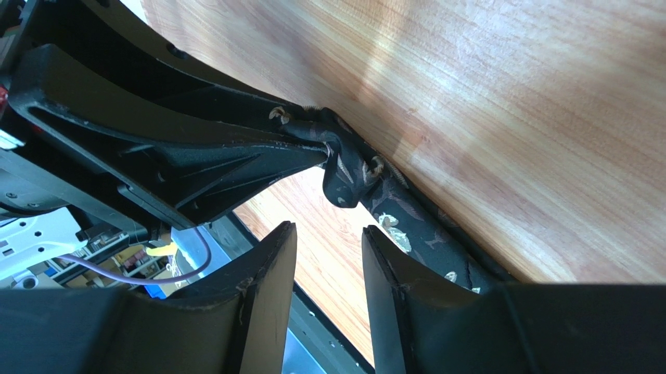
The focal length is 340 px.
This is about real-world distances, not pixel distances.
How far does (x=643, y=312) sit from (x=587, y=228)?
10.2cm

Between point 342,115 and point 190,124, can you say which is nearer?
point 190,124

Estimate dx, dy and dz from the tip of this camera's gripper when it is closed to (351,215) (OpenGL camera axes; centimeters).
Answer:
(1.6, -0.3, -7.3)

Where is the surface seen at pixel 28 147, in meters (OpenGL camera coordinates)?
(-0.099, 0.013, -0.109)

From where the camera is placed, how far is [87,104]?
0.10 metres

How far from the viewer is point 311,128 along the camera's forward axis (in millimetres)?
161

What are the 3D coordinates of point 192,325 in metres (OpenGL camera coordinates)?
(-0.019, -0.020, -0.048)

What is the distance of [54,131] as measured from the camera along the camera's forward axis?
0.10 metres

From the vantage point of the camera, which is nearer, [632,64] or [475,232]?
[632,64]

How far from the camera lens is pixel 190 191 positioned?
155mm

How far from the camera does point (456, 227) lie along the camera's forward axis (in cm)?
15.6

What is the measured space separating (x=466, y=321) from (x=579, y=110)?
92mm

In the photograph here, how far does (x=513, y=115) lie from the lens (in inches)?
4.49

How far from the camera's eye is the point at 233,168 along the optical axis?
15.5cm

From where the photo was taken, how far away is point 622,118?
0.305 feet

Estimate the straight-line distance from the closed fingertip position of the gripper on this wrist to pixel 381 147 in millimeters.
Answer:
50

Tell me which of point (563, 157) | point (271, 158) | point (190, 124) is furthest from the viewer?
point (271, 158)

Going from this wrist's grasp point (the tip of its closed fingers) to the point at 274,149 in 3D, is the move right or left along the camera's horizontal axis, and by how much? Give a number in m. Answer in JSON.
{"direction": "left", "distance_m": 0.025}

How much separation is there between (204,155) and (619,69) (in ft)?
0.46

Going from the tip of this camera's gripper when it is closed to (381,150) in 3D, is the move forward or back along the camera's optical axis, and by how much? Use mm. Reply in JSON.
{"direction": "forward", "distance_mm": 21}

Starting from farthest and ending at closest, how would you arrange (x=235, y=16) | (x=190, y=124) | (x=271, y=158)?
(x=235, y=16) → (x=271, y=158) → (x=190, y=124)

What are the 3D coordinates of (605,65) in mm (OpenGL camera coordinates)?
(75, 33, -90)

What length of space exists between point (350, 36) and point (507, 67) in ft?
0.22

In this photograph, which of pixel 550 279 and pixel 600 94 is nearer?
pixel 600 94

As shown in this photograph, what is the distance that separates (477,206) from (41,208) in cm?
19.3

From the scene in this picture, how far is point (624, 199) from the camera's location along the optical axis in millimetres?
103

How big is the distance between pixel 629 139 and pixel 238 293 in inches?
4.43
